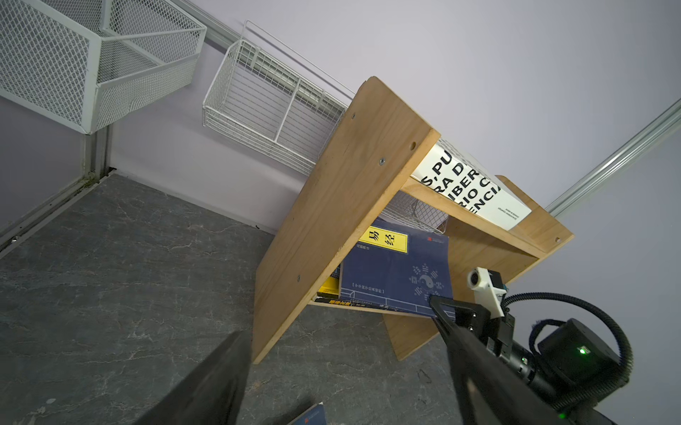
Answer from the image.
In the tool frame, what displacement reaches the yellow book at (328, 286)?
0.021 meters to the left / 0.171 meters down / 0.213 meters forward
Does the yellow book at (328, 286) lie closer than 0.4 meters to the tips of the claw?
yes
